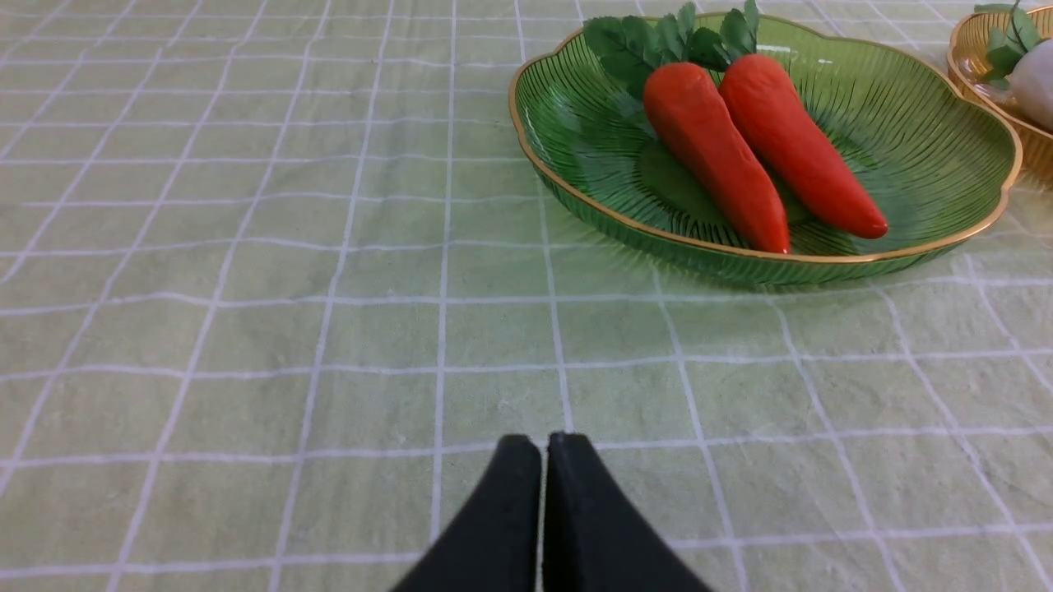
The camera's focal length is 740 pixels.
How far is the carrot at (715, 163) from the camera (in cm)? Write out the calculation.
Real size ≈ 3.0 cm
Edges: (695, 176), (747, 145)
Apparent size = √((747 - 695)² + (176 - 145)²) = 61 px
Distance = focal length · real size / apparent size = 740 · 3.0 / 61 = 36.4 cm
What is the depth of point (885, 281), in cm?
34.0
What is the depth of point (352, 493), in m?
0.252
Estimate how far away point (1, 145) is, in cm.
40.6
